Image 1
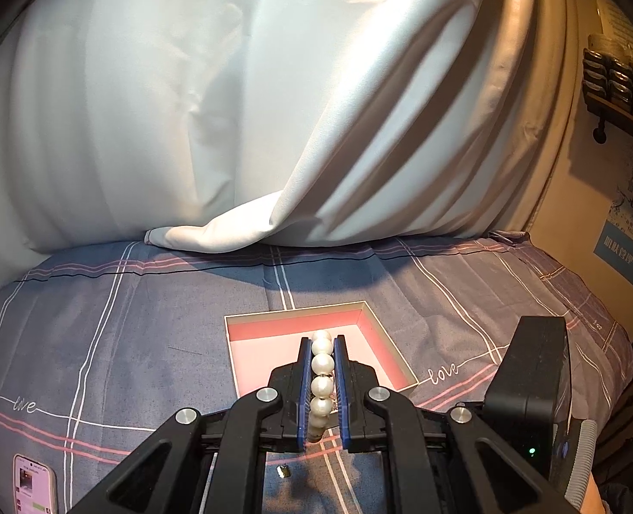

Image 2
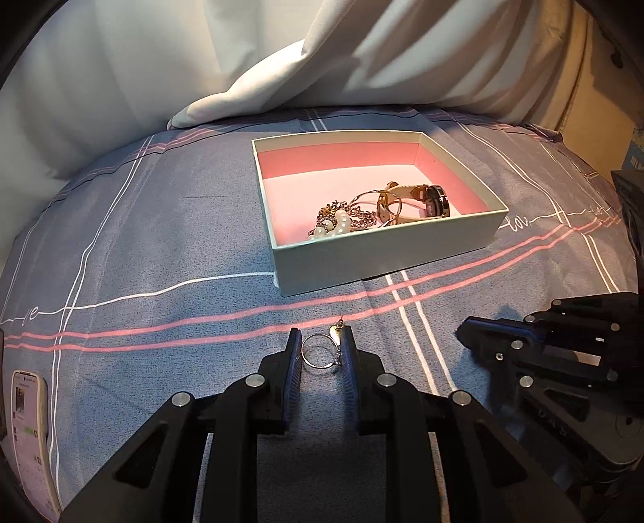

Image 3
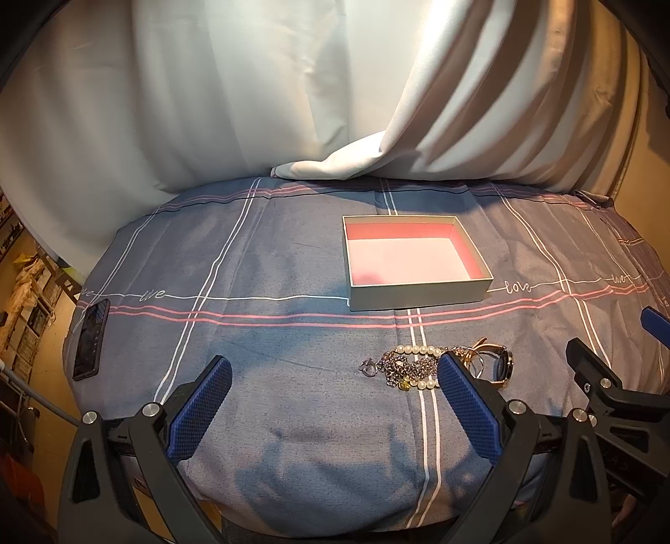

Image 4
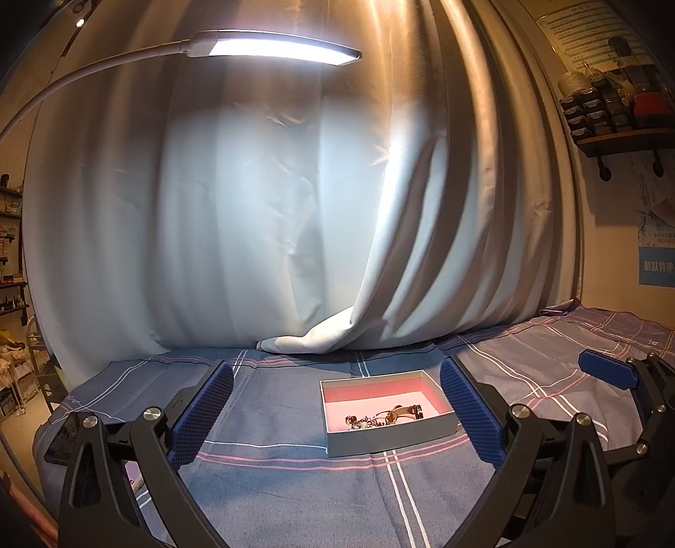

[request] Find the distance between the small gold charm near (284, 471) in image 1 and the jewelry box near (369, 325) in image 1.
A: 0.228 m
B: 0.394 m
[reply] A
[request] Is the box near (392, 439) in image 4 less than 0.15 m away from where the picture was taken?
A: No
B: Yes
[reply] A
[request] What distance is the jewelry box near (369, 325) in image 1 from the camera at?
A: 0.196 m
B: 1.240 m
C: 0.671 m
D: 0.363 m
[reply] D
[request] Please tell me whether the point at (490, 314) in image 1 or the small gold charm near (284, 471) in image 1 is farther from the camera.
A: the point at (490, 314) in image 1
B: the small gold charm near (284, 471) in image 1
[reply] A
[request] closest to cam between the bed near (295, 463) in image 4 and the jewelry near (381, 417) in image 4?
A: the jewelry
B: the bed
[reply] B
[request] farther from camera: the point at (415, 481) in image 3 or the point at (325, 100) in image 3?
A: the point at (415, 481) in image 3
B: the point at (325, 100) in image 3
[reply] B
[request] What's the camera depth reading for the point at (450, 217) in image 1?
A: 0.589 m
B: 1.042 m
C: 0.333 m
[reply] A
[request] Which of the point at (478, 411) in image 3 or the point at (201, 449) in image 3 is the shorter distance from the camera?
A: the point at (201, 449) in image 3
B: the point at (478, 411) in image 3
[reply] B
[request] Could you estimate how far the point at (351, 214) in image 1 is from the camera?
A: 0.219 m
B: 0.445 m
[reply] B
